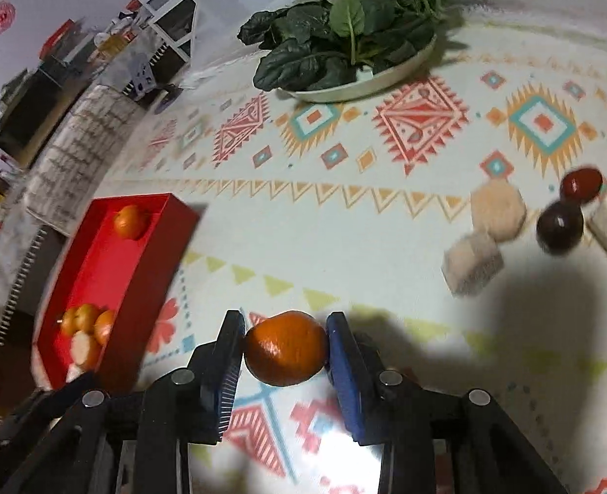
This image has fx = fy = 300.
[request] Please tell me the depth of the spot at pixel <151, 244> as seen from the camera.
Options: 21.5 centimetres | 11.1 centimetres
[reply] 21.5 centimetres
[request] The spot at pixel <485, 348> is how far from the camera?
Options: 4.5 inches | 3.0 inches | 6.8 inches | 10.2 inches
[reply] 4.5 inches
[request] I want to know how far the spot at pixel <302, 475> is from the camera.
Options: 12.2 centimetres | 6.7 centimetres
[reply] 12.2 centimetres
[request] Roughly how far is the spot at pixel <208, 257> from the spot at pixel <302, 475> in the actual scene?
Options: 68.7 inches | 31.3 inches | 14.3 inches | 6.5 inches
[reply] 6.5 inches
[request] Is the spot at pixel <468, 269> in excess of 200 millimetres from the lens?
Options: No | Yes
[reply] No
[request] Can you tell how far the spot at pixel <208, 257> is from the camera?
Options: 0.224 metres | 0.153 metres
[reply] 0.224 metres
